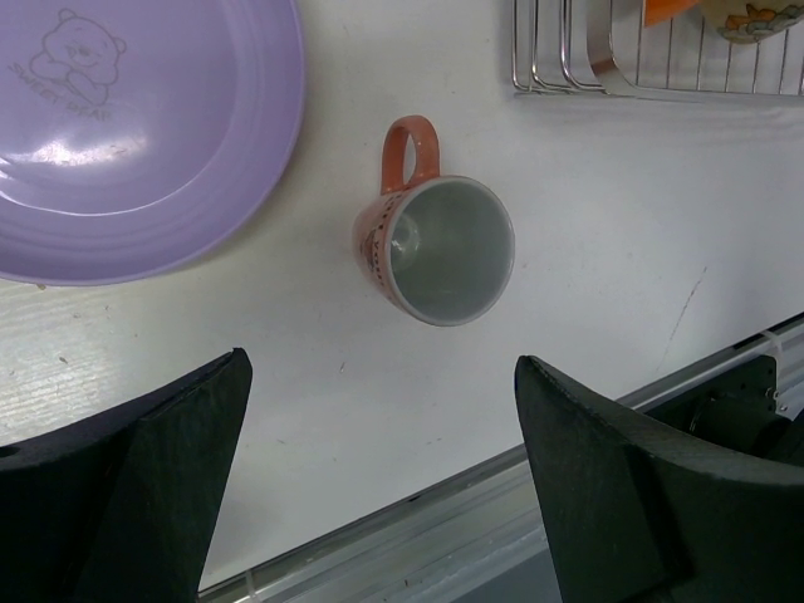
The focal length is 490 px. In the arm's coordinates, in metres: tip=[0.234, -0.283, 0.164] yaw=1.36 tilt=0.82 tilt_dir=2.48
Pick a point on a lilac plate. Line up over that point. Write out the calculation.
Lilac plate: at (152, 112)
Where the gripper would land: (281, 294)
Offset right in the image ≈ -0.062 m
Offset up in the image ≈ 0.093 m
Image right, in the arm's axes = (cos(yaw), sin(yaw)) = (cos(1.36), sin(1.36)) = (0.209, 0.978)
Image up, in the arm's axes = (-sin(yaw), cos(yaw)) = (-0.978, 0.209)
Move = offset right · image right + offset up · image up = -0.062 · (0.209, 0.978) + 0.093 · (-0.978, 0.209) = (-0.104, -0.041) m
New position = tip + move = (0.234, -0.283) + (-0.104, -0.041) = (0.130, -0.324) m
Length of the move = √((-0.104)² + (-0.041)²) = 0.112 m
Lined up before the move (within 0.02 m)? 0.112 ≥ 0.02, so no
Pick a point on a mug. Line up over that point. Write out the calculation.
Mug: at (434, 241)
Where the gripper would land: (281, 294)
Offset right in the image ≈ 0.086 m
Offset up in the image ≈ 0.031 m
Image right, in the arm's axes = (cos(yaw), sin(yaw)) = (cos(1.36), sin(1.36)) = (0.209, 0.978)
Image up, in the arm's axes = (-sin(yaw), cos(yaw)) = (-0.978, 0.209)
Move = offset right · image right + offset up · image up = 0.086 · (0.209, 0.978) + 0.031 · (-0.978, 0.209) = (-0.012, 0.091) m
New position = tip + move = (0.234, -0.283) + (-0.012, 0.091) = (0.222, -0.192) m
Length of the move = √((-0.012)² + 0.091²) = 0.092 m
Lined up before the move (within 0.02 m)? 0.092 ≥ 0.02, so no
